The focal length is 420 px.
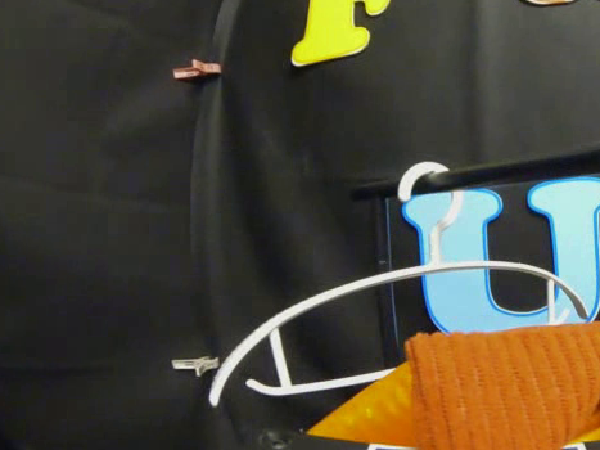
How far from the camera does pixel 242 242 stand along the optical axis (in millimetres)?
877

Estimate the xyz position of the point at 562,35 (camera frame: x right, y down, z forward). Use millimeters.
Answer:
(384, -331, 468)

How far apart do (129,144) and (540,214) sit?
2.587 feet

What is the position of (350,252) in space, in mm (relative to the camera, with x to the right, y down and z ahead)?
(85, 54, 717)

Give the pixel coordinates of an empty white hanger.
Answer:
[388,283]

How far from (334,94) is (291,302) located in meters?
0.456

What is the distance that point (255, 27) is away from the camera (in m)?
0.883

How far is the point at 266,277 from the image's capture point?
84.0 centimetres

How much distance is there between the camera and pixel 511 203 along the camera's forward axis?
1.749 feet

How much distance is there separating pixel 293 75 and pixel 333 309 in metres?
0.519

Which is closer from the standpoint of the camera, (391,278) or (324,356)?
(391,278)

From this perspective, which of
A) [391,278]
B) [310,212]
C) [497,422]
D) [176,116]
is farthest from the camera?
[176,116]

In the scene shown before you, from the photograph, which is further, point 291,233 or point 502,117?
point 291,233

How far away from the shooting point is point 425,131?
0.617 m

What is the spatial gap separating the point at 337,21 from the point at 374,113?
9.92 inches

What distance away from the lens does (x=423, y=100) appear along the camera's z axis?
0.618 metres

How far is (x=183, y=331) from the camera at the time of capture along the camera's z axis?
88.6 centimetres

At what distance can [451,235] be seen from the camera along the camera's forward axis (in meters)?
0.592
